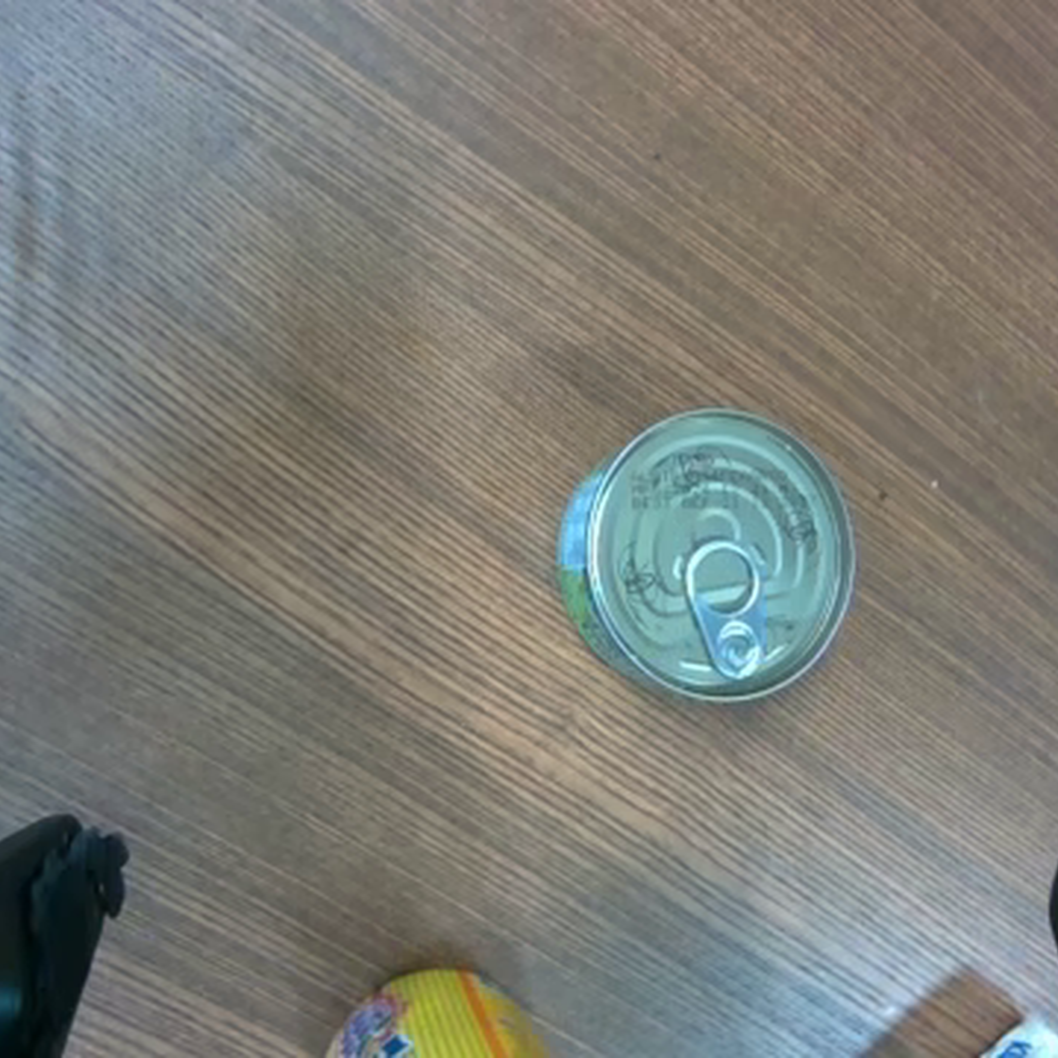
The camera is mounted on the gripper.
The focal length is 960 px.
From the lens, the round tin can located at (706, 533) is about 24.9 cm away.
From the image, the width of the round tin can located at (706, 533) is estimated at 7.9 cm.
